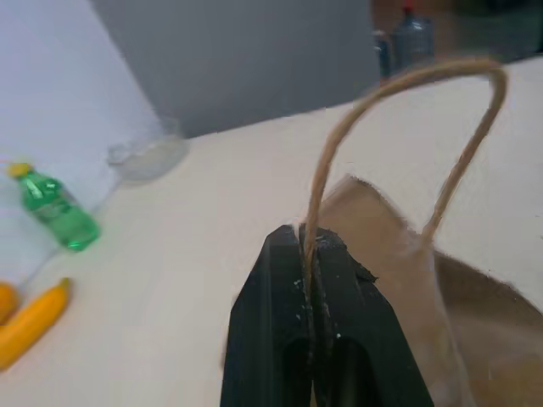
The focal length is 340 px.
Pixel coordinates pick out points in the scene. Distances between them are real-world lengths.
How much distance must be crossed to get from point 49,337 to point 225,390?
457 mm

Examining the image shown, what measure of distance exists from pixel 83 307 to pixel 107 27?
1.934ft

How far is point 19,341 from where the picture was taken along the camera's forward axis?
1.265 ft

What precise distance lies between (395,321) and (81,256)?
57.8cm

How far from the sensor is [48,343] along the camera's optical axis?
1.298 feet

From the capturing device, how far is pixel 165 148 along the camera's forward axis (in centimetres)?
65.5

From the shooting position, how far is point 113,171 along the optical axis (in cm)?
69.4

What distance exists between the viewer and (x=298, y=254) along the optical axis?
0.074m

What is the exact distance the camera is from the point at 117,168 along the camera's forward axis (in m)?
0.655

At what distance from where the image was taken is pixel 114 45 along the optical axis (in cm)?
72.2

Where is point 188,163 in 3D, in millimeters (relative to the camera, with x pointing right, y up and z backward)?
(-164, 82, -657)

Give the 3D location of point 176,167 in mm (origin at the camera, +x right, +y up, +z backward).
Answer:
(-190, 74, -663)

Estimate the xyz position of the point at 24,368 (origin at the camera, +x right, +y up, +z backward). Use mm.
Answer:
(-285, -189, -378)

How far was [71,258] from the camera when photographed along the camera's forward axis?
21.16 inches

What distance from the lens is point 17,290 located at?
511mm
